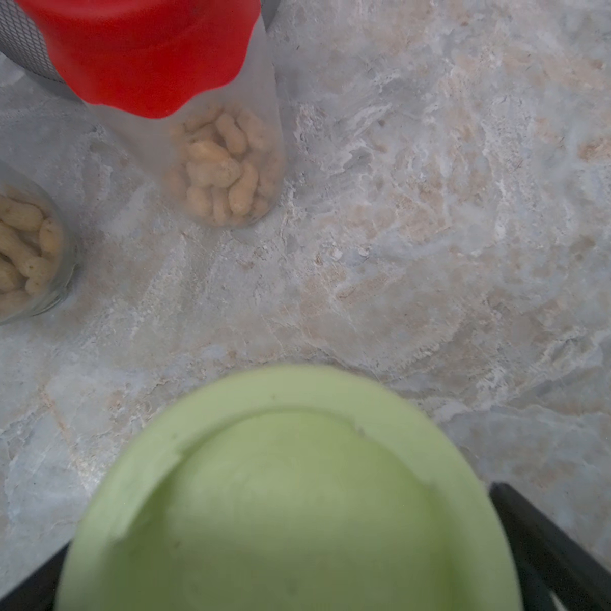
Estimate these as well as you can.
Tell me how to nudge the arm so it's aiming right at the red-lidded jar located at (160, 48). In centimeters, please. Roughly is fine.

5 cm left, then 11 cm up

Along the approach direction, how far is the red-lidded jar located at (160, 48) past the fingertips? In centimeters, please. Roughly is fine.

~6 cm

